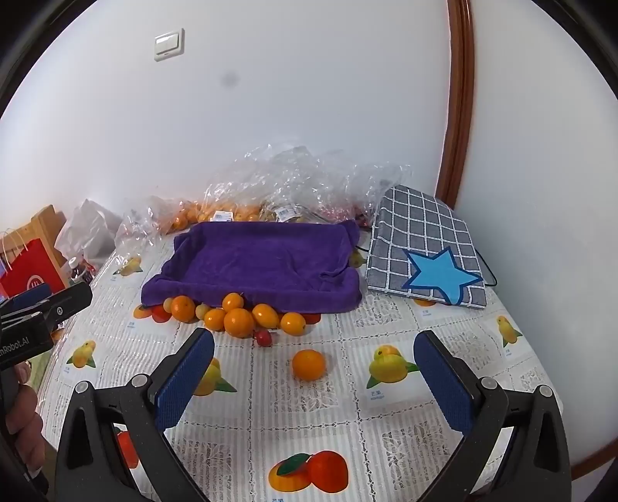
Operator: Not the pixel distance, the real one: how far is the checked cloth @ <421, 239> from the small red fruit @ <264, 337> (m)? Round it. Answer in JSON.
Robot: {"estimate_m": 0.37}
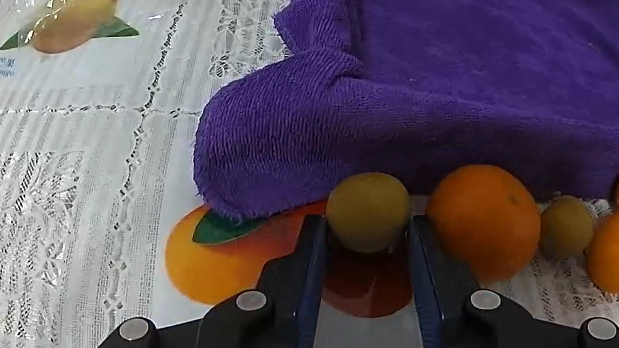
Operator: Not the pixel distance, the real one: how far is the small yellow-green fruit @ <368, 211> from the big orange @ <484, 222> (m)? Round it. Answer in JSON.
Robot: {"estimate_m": 0.04}
